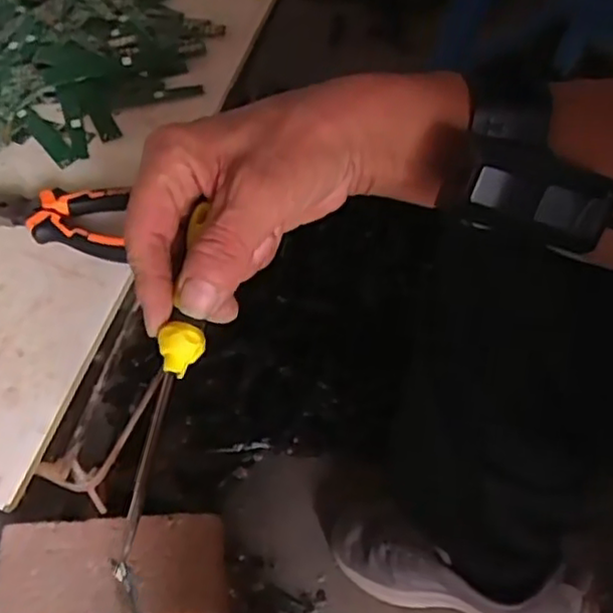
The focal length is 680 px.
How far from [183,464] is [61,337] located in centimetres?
42.2

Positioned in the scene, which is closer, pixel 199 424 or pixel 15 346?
pixel 15 346

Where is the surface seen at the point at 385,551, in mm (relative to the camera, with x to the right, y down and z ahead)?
(76, 245, 694)

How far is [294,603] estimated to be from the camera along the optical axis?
0.721m

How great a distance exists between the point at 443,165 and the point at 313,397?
538mm

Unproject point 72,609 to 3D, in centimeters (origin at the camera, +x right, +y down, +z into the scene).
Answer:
(-22.1, 28.5, 62.4)

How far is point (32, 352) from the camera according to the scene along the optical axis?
1.259ft

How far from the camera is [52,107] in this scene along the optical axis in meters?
0.492

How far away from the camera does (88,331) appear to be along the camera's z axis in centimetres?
39.0

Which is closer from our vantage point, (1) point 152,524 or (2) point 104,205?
(2) point 104,205

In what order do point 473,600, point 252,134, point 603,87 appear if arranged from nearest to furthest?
point 252,134 < point 603,87 < point 473,600

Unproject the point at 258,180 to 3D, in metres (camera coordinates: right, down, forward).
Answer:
(-0.020, -0.050, 0.273)

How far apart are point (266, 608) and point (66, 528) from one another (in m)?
0.225

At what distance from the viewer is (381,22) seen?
111.8 centimetres

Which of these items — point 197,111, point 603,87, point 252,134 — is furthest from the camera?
point 197,111

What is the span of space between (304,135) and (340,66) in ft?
2.738

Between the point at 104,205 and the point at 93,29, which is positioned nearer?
the point at 104,205

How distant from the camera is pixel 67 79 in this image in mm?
491

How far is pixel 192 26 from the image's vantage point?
0.543 metres

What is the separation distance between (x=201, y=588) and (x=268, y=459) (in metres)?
0.184

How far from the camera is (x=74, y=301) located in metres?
0.403

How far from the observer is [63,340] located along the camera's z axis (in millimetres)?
389

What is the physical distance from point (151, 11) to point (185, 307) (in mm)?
366
